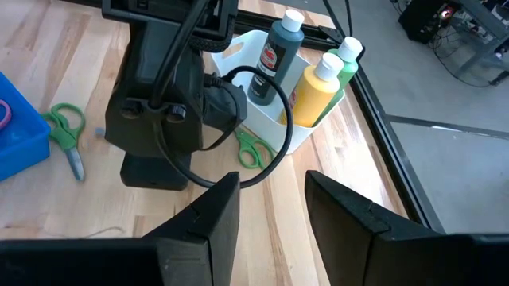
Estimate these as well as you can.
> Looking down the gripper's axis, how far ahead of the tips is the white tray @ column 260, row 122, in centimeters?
Approx. 28.1 cm.
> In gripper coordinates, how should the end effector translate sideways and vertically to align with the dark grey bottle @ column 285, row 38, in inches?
It's 1.3 in to the right and 2.5 in up in the gripper's frame.
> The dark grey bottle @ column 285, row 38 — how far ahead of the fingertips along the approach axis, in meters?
0.289 m.
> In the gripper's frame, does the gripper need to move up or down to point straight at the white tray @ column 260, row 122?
For pointing at the white tray @ column 260, row 122, the required vertical shift in the end effector's frame is down.
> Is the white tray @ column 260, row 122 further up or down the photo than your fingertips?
In the photo, the white tray @ column 260, row 122 appears further up.
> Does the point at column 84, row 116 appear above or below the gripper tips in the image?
In the image, the point at column 84, row 116 is above the gripper tips.
